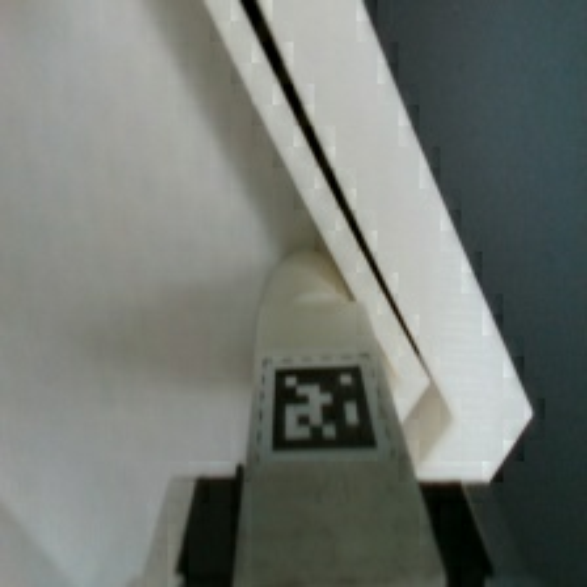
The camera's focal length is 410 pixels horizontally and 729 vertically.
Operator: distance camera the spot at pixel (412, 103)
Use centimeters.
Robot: 14.2 centimeters
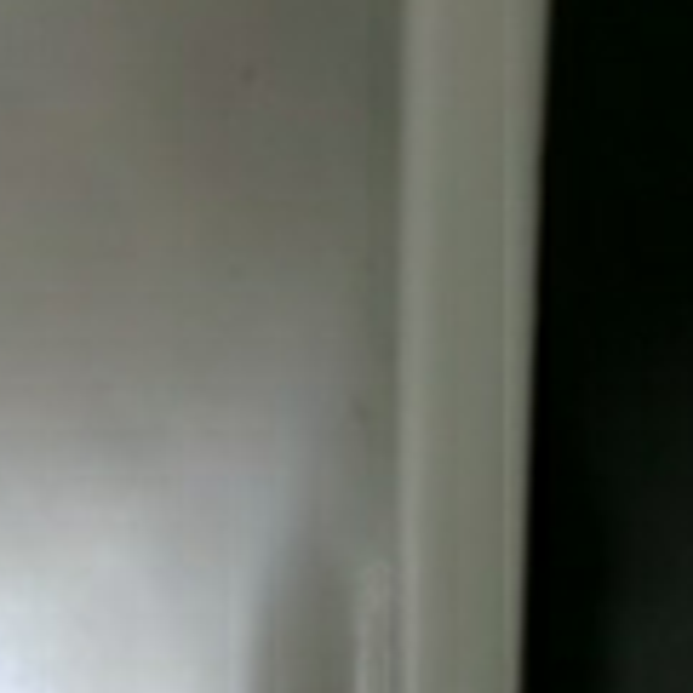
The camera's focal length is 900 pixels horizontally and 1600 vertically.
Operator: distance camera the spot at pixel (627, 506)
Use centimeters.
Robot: 7.5 centimeters
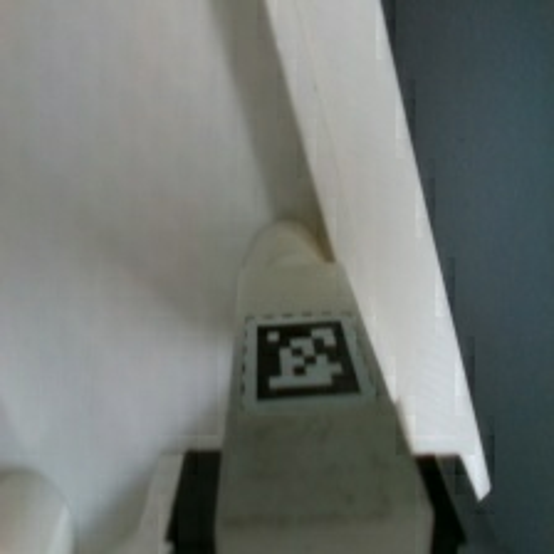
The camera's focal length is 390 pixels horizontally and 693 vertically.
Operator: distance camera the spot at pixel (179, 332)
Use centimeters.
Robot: 14.6 centimeters
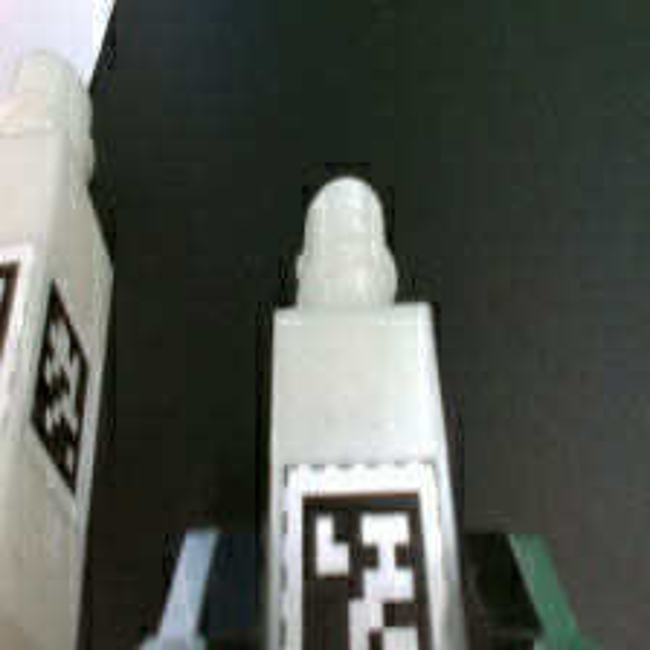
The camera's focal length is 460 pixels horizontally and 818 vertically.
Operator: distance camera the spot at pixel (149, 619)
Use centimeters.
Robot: 9.6 centimeters
